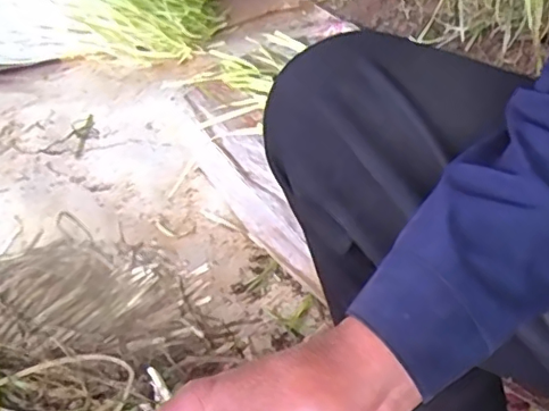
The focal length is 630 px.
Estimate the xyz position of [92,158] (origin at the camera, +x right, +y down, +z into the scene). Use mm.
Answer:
(-342, -89, 1258)

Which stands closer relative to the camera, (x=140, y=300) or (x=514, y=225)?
(x=514, y=225)

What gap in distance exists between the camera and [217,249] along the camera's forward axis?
1061mm

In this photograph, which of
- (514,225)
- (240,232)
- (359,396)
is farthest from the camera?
(240,232)

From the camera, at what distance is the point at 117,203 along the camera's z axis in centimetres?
115.1

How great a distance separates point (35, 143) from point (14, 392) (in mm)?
793

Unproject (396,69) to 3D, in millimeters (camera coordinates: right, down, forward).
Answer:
(83, -92, 427)

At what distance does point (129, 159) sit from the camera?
4.053 feet

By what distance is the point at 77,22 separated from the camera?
1.480 meters

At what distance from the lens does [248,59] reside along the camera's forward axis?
3.779ft

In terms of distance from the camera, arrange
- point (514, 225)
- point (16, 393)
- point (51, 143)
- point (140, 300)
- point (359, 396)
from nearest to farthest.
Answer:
point (359, 396), point (514, 225), point (16, 393), point (140, 300), point (51, 143)

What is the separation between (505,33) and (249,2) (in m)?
0.697

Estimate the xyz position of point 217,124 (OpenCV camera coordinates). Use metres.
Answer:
(-0.090, -0.132, 1.057)

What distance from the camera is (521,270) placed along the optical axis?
30.1 centimetres

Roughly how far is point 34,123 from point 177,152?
354mm

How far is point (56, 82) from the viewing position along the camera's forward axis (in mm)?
1471

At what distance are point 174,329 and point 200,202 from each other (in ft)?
1.610

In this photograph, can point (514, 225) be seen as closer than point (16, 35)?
Yes

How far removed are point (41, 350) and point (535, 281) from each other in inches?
19.44

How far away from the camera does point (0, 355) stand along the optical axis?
624 millimetres

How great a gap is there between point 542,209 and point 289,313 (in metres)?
0.659

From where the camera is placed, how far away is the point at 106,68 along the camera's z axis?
4.819ft

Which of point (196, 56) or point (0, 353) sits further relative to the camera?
point (196, 56)
